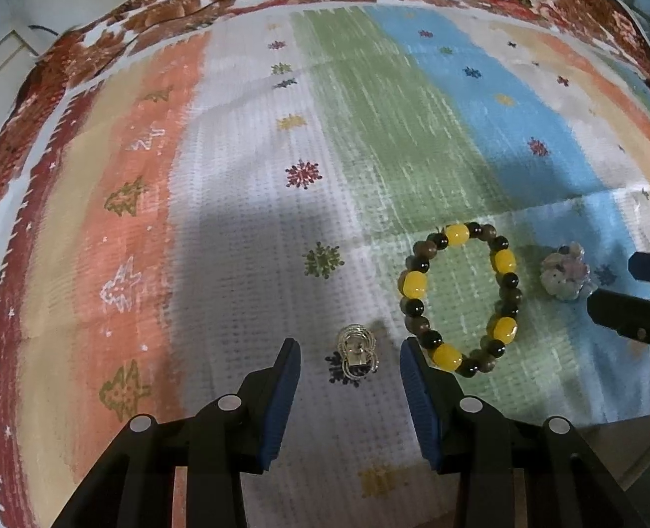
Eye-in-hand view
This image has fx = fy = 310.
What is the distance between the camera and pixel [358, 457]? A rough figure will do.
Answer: About 12 cm from the camera.
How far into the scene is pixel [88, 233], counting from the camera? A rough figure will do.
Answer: Somewhere near 19 cm.
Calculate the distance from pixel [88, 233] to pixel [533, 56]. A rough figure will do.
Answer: My estimate is 56 cm.
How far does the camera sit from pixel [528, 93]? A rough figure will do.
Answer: I'd say 23 cm.
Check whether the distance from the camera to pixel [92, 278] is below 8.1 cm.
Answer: No.
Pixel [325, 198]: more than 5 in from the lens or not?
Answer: Yes.
